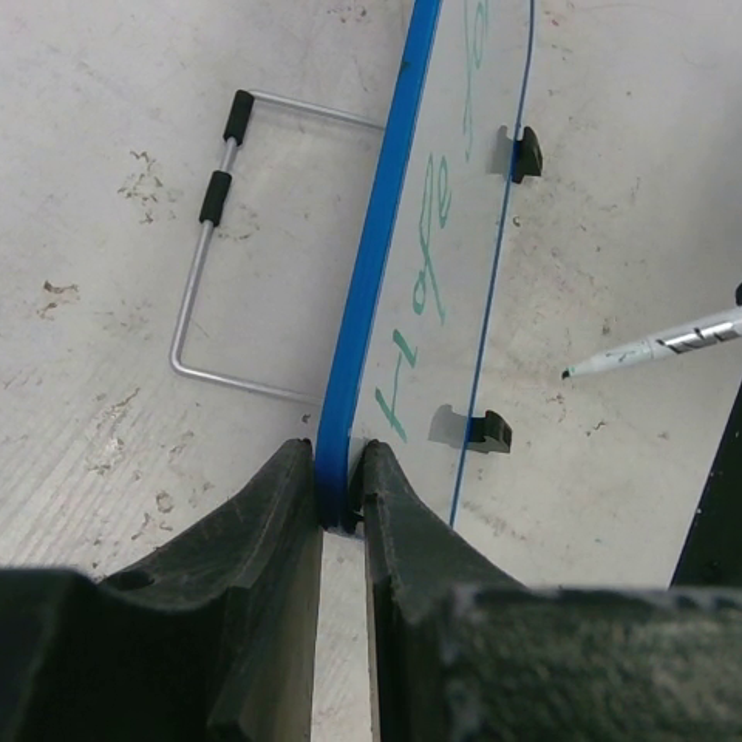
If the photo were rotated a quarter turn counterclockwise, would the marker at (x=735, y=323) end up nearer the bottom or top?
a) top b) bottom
a)
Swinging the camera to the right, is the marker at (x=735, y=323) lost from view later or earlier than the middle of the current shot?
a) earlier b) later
b)
